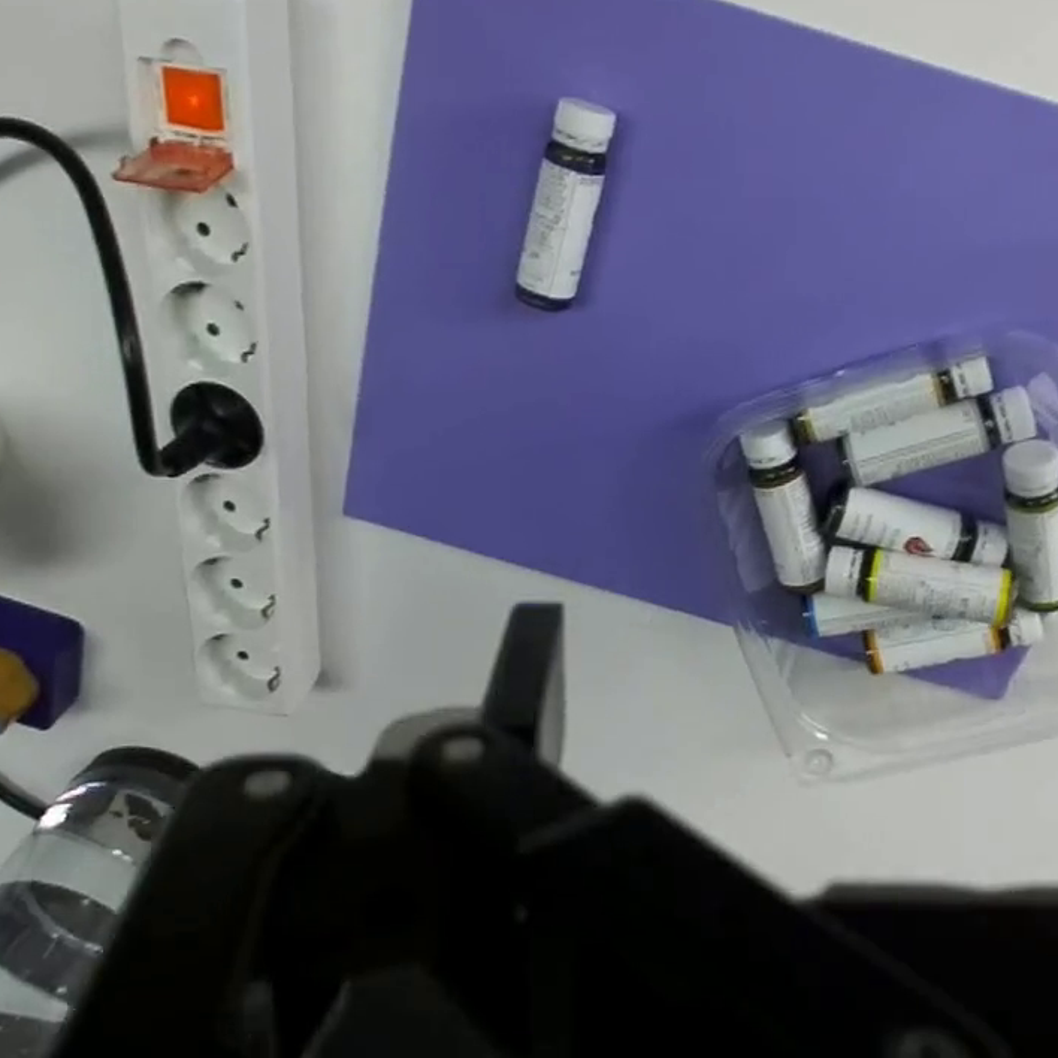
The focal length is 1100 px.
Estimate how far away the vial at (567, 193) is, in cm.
41.7
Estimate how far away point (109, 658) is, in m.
0.582
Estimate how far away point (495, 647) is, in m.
0.554
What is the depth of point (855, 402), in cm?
45.0
